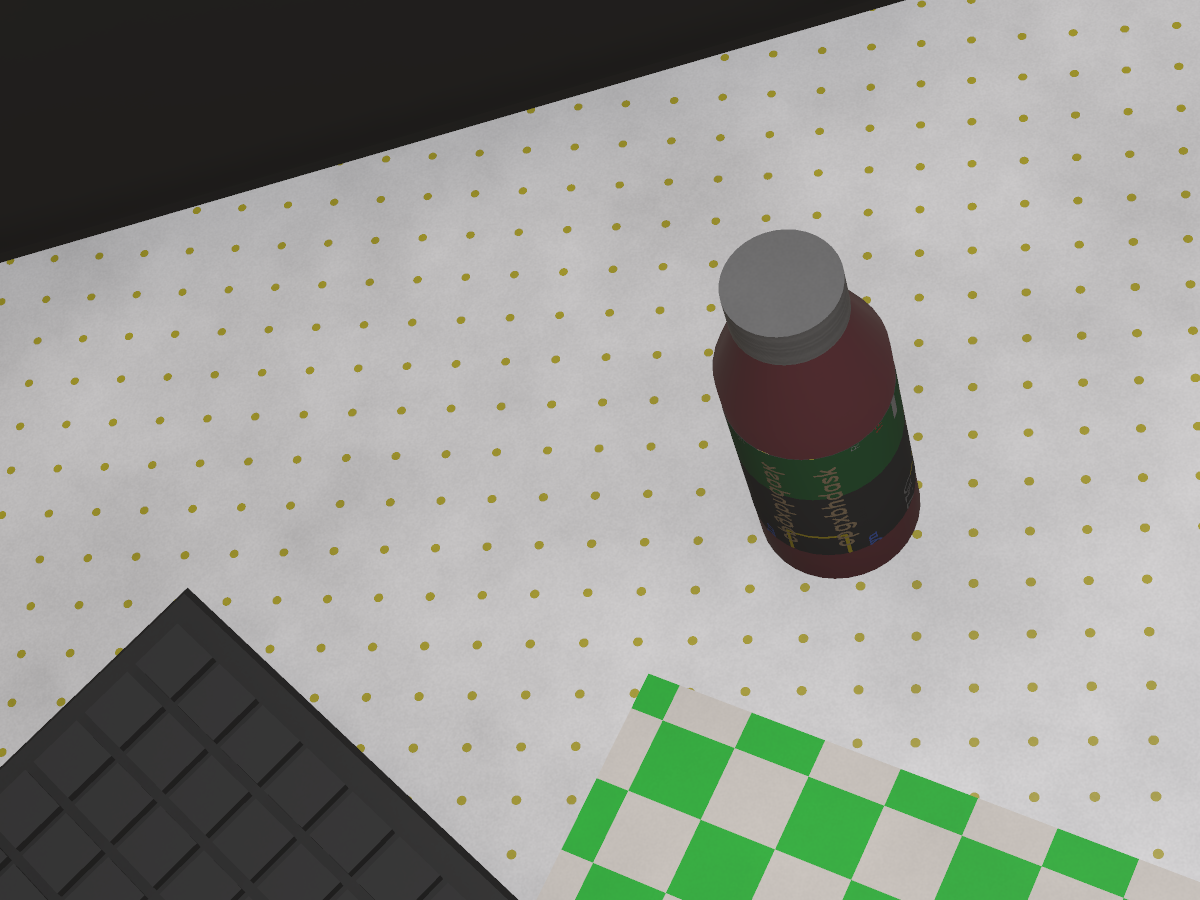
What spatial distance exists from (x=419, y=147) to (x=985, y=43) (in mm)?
178

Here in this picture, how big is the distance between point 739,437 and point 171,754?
180mm

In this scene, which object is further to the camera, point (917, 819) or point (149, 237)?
point (149, 237)

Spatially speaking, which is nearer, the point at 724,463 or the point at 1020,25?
the point at 724,463

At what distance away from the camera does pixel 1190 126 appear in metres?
0.71

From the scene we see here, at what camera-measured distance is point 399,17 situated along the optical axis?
0.66m

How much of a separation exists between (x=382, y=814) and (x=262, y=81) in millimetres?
207

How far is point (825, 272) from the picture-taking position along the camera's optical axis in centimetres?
57.2

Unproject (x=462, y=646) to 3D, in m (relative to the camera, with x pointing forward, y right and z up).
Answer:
(0.676, -0.038, -0.055)

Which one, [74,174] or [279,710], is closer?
[279,710]

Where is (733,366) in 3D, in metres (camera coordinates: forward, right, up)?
(0.591, 0.032, 0.020)

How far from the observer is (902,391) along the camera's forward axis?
2.250 feet

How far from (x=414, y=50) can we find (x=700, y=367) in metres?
0.12

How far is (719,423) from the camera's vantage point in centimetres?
69.3

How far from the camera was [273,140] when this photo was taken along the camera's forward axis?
28.73 inches

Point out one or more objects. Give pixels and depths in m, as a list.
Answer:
- bottle (814, 408): 0.587 m

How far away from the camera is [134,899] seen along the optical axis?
2.101 ft

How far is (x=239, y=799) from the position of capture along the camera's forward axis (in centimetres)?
64.8
